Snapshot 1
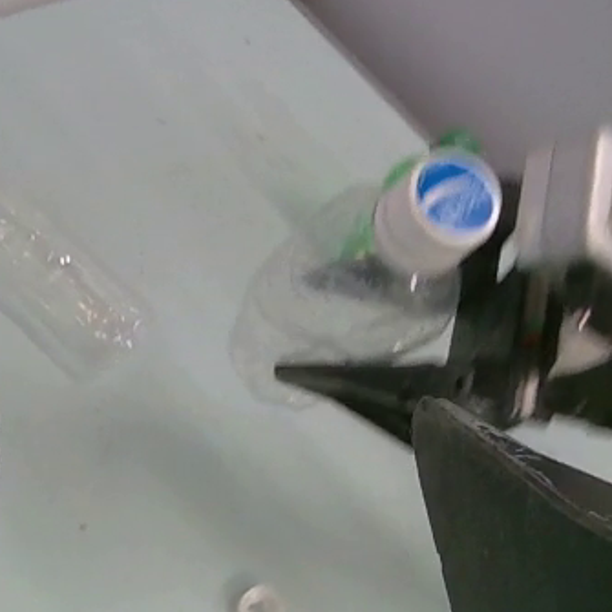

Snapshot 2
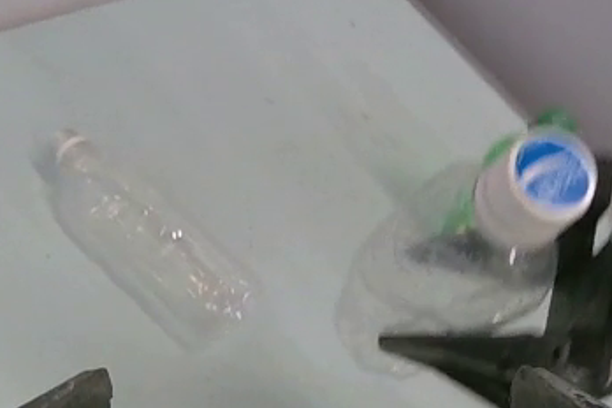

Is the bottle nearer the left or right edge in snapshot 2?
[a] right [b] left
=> b
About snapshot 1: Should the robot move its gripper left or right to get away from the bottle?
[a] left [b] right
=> b
